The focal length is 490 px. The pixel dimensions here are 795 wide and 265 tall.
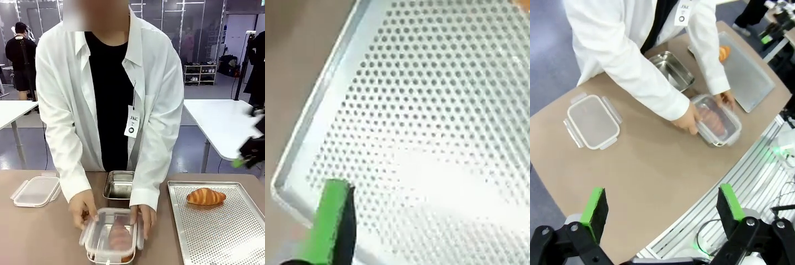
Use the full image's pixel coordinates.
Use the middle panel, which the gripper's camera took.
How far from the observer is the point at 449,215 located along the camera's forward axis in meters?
0.394

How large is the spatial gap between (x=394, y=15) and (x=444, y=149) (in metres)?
0.117

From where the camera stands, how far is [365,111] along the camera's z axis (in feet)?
1.365

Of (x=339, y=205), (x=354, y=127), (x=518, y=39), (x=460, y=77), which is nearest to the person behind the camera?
(x=339, y=205)

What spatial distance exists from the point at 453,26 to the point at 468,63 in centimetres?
3.2

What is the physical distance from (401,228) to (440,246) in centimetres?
3.8

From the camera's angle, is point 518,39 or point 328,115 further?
point 328,115

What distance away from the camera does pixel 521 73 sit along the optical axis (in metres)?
0.353

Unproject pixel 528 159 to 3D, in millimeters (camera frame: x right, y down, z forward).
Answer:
(98, 22, 359)

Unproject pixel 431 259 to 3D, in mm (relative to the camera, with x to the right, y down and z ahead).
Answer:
(27, 108, 406)

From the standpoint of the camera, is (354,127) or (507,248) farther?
(354,127)

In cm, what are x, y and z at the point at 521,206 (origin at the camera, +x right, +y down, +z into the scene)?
(9.4, 5.9, 36.6)

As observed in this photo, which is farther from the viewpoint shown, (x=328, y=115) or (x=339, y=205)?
(x=328, y=115)

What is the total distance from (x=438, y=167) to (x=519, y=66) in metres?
0.105

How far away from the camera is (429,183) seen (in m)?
0.398

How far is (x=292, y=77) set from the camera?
0.448 m

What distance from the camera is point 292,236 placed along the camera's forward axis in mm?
473

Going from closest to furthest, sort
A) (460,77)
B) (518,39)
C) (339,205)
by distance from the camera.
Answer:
(339,205) < (518,39) < (460,77)

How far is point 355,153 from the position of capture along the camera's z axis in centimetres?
42.6

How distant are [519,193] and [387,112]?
4.99 inches

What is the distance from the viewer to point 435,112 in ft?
1.270

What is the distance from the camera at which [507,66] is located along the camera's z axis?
35.6 cm

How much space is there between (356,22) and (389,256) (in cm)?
20.5
